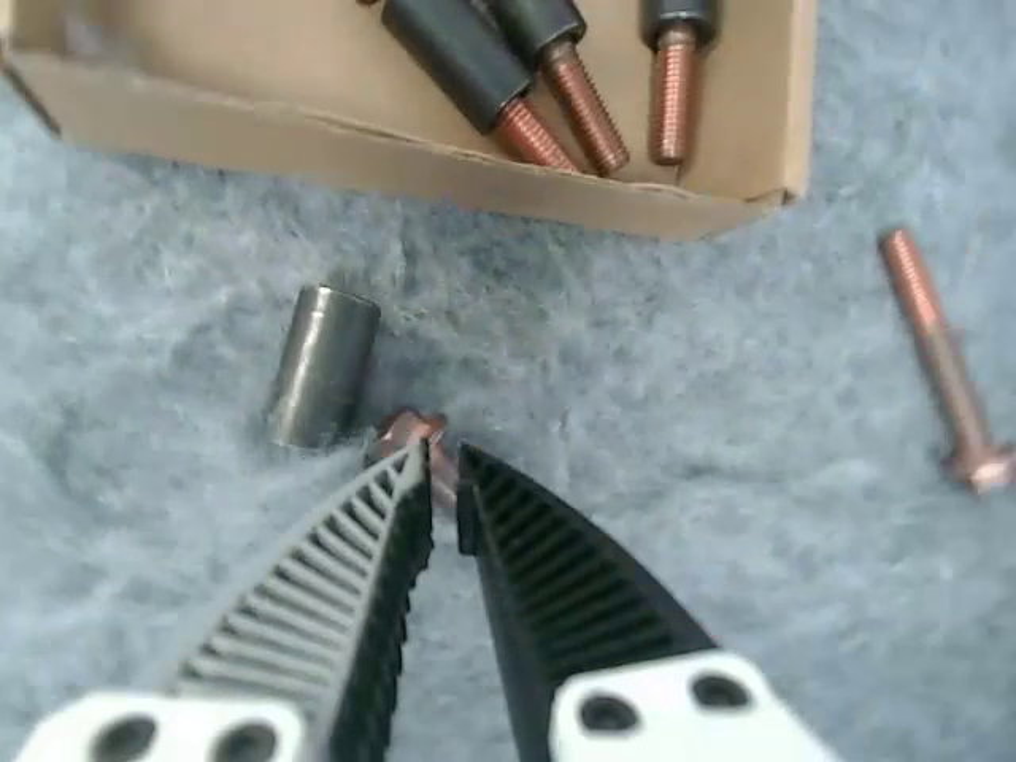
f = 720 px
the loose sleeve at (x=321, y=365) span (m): 0.032
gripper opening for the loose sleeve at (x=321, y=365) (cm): 1.6
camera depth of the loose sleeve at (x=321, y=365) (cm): 13.8
